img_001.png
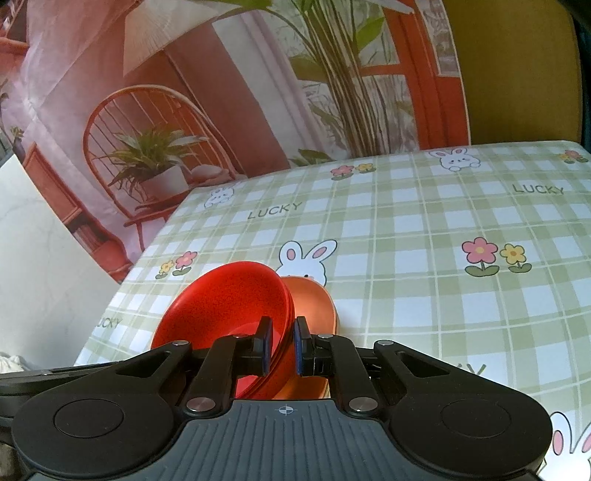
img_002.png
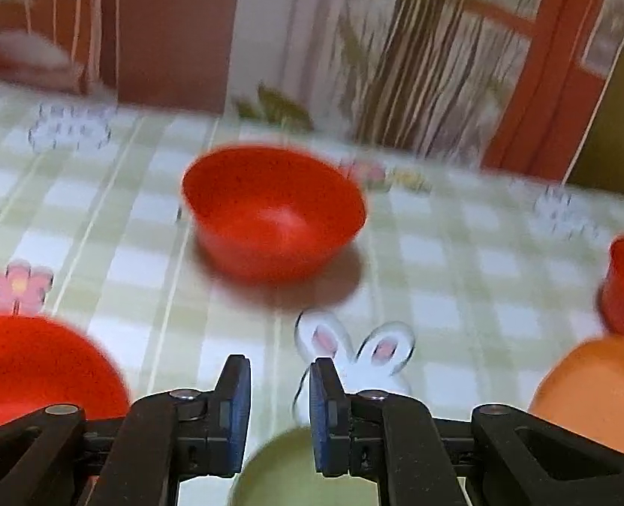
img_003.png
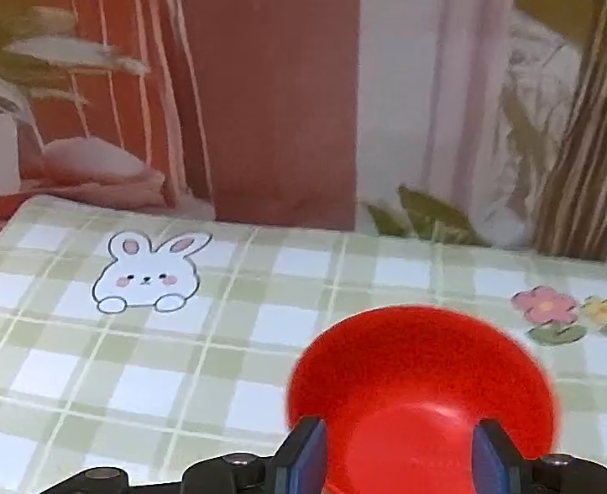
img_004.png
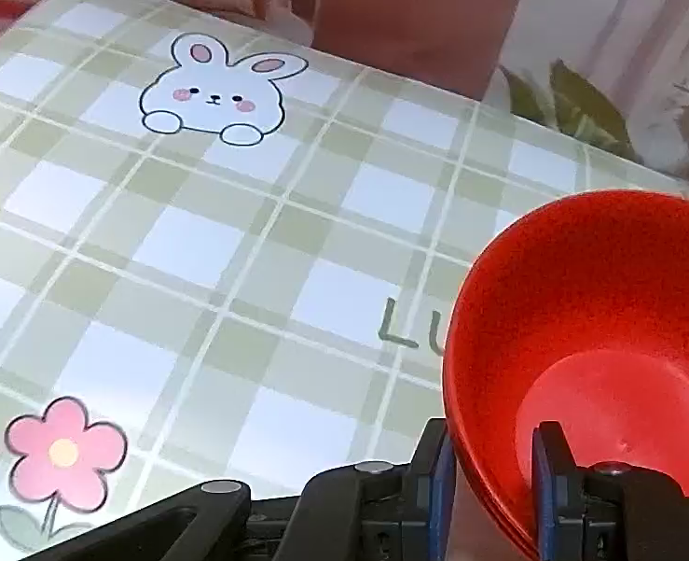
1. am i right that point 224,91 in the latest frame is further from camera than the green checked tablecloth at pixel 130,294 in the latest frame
Yes
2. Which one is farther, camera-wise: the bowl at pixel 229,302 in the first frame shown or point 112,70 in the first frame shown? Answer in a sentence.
Point 112,70 in the first frame shown is farther.
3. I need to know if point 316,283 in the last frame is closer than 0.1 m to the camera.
No
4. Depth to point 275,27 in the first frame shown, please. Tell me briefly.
About 0.356 m.
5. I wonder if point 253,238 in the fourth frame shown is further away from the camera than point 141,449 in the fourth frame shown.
Yes
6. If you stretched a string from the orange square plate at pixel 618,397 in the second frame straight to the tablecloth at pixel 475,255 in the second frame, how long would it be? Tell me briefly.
About 0.150 m apart.
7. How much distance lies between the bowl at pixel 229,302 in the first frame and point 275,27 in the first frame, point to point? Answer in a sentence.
They're about 0.455 m apart.
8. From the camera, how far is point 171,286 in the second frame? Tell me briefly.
Depth: 0.318 m.
